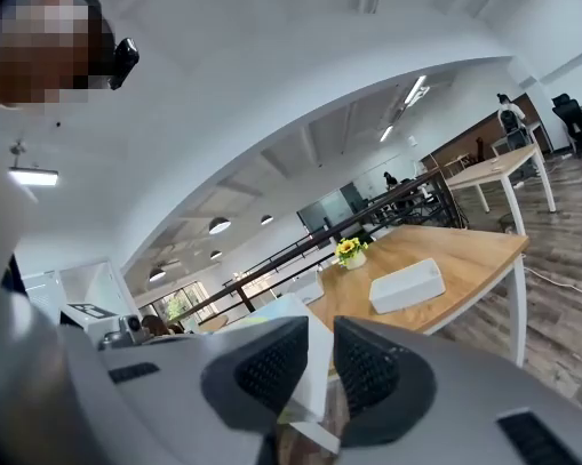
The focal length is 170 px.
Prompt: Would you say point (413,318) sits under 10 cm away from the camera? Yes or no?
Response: no

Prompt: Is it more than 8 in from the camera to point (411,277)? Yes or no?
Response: yes

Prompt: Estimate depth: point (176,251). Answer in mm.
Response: Somewhere near 5864 mm.

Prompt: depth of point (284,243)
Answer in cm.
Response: Maybe 724.5 cm.

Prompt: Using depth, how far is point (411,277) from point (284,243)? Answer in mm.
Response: 6818 mm

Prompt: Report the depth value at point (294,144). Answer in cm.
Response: Roughly 488.2 cm from the viewpoint.

